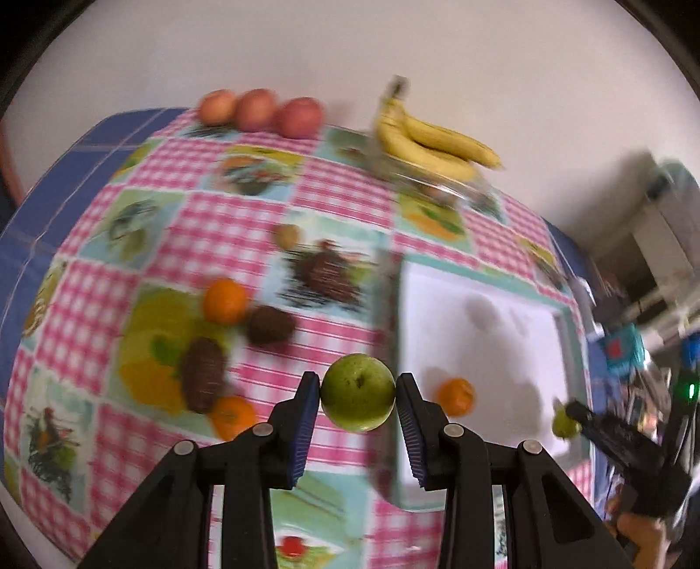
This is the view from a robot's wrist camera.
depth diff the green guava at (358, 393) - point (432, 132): -204 mm
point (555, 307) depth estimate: 316 mm
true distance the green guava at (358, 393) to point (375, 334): 140 mm
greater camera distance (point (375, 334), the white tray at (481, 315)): the white tray at (481, 315)
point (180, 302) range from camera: 202 mm
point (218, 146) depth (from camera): 304 mm
